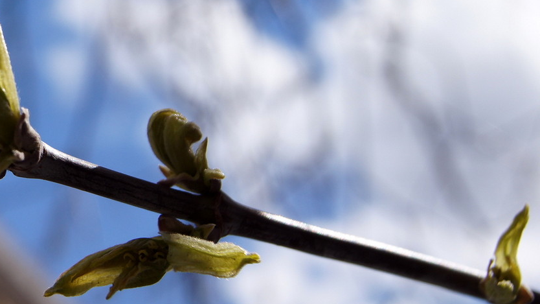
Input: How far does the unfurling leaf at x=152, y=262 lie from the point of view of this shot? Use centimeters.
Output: 12.3 cm.
